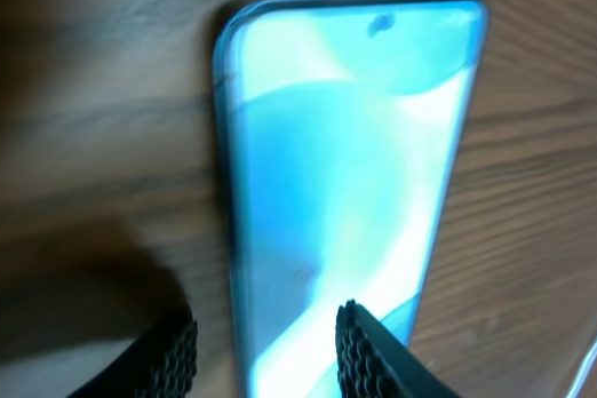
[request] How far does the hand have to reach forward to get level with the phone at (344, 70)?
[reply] Looks like 17 mm.
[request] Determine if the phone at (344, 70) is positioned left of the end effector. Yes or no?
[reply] No.
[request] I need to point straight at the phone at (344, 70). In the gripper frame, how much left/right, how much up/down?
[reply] Shift 21 mm to the right and 60 mm up.
